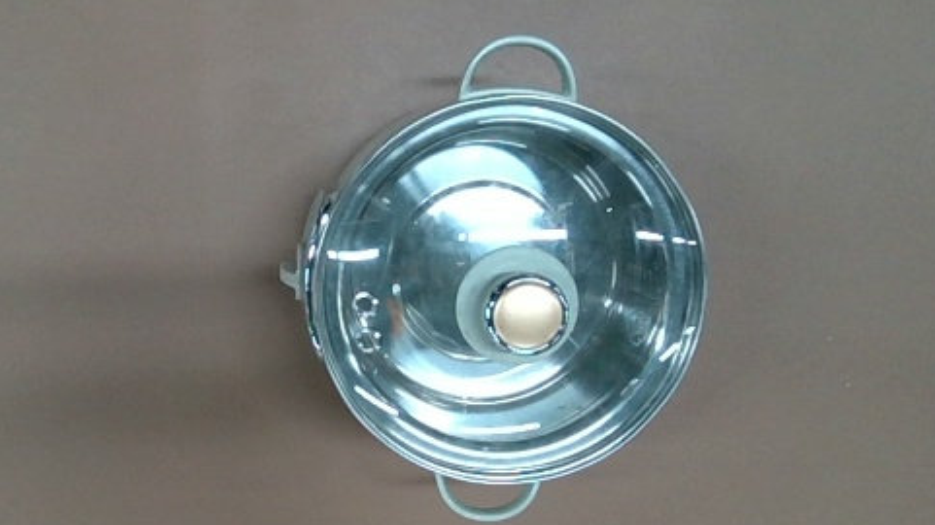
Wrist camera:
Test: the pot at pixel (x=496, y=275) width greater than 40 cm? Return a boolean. false
